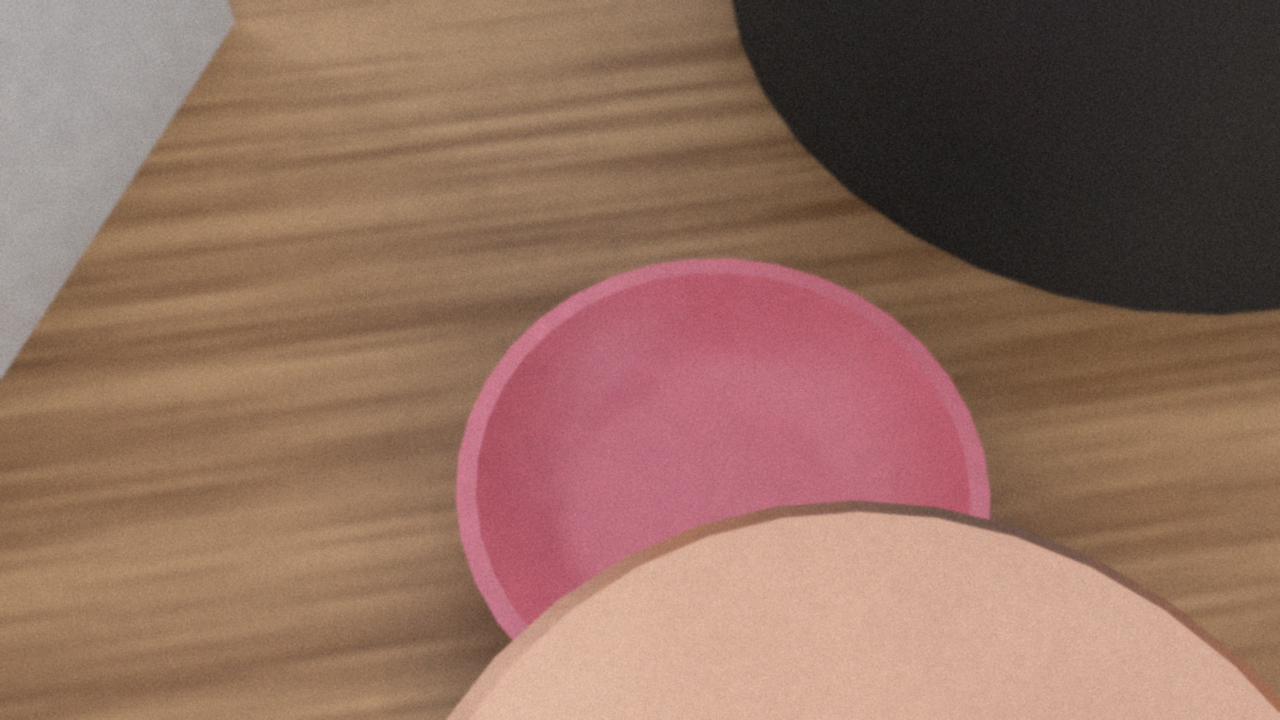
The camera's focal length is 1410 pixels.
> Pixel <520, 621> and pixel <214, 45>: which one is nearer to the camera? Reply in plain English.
Pixel <520, 621>.
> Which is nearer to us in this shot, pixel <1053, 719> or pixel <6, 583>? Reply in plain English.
It looks like pixel <1053, 719> is nearer.
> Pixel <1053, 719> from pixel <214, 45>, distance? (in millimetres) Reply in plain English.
I get 230 millimeters.
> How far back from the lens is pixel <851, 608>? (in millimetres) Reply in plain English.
It's about 111 millimeters away.
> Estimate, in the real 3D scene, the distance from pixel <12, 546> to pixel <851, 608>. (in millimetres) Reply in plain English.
That's roughly 167 millimeters.
